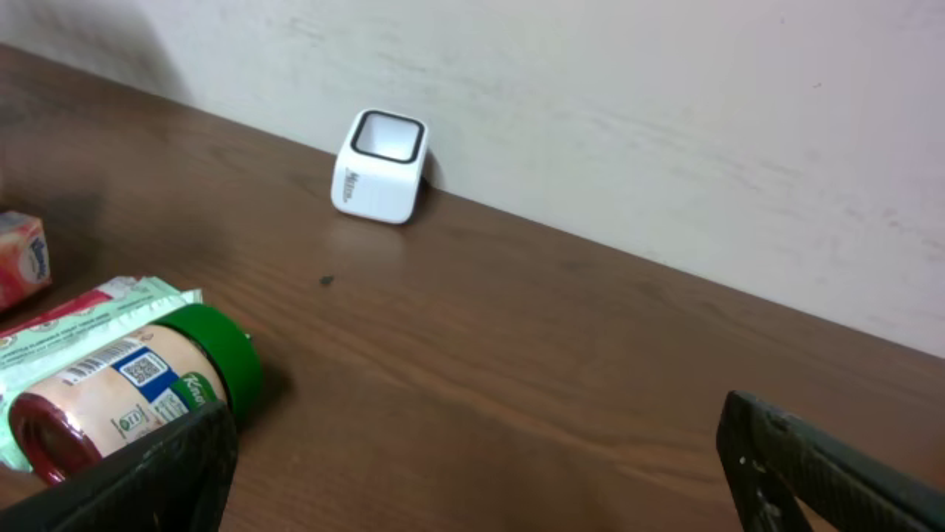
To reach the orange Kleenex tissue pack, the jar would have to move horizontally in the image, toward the left.
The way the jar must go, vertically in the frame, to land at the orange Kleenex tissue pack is up.
